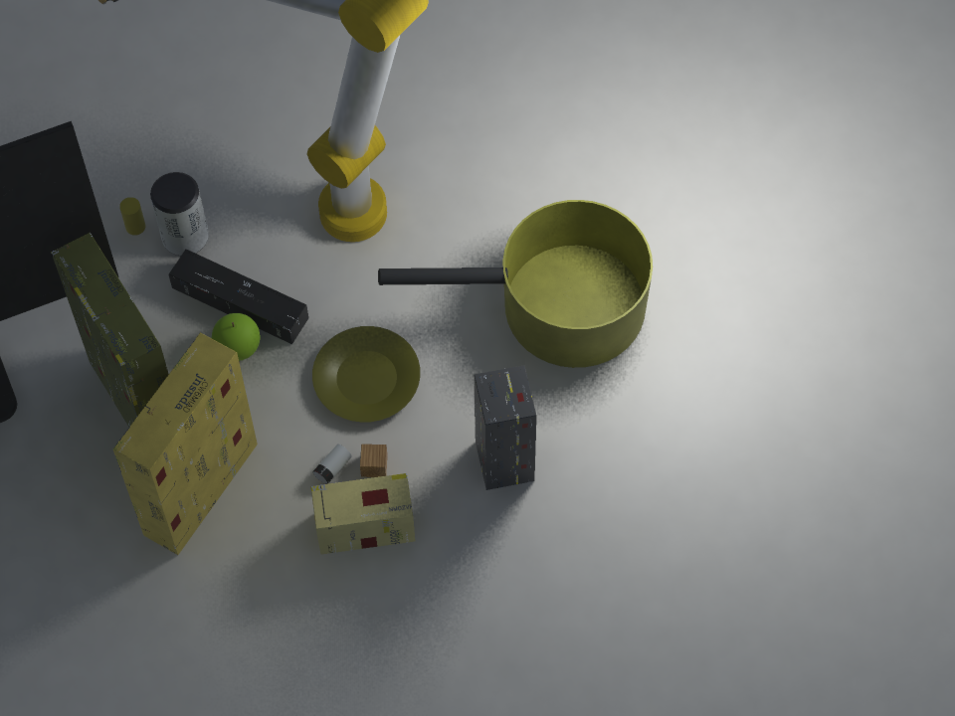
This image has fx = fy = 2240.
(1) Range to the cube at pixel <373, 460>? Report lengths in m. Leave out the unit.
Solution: 2.94
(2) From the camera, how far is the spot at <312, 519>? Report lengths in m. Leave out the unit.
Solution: 2.94
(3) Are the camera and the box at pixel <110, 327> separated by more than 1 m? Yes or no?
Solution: Yes.
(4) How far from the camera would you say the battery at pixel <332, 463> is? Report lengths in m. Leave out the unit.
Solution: 2.95
